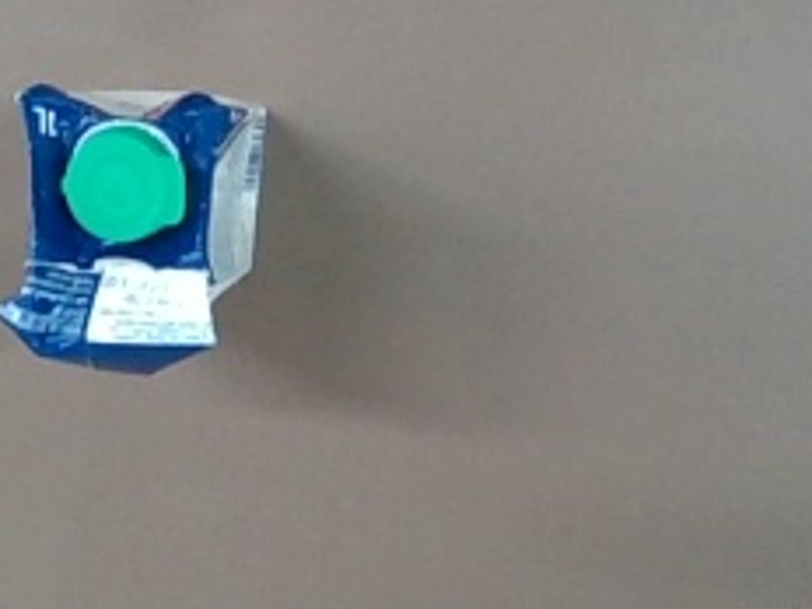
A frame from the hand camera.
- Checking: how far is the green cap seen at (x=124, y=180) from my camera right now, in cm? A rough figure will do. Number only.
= 38
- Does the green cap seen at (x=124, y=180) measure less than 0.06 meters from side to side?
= yes
